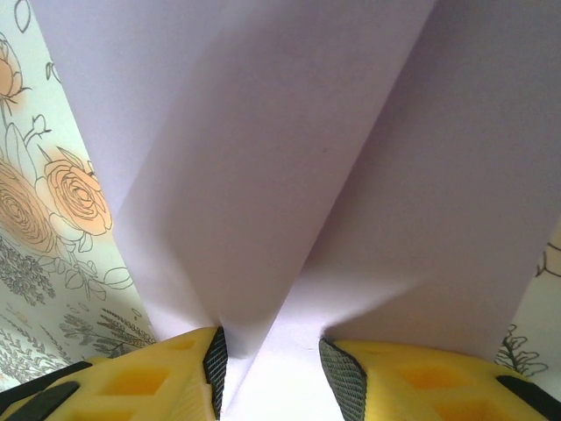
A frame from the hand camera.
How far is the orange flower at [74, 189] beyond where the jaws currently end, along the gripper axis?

roughly 3 cm

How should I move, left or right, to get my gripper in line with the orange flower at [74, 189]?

left

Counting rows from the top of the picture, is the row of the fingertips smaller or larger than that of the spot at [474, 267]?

larger

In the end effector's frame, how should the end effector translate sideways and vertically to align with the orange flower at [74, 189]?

6 cm left / 3 cm up

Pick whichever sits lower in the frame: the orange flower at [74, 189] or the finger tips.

the finger tips

